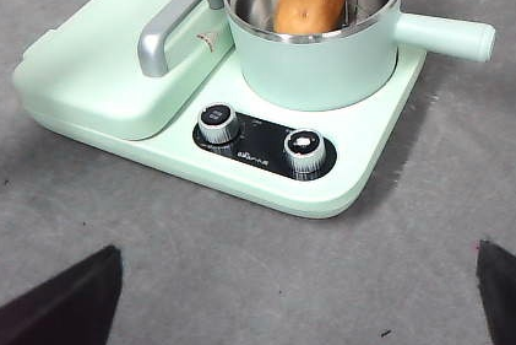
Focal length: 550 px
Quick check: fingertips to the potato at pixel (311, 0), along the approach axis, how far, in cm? Around 37.5 cm to go.
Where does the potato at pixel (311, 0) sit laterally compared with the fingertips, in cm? Looks like 1.1 cm to the right.
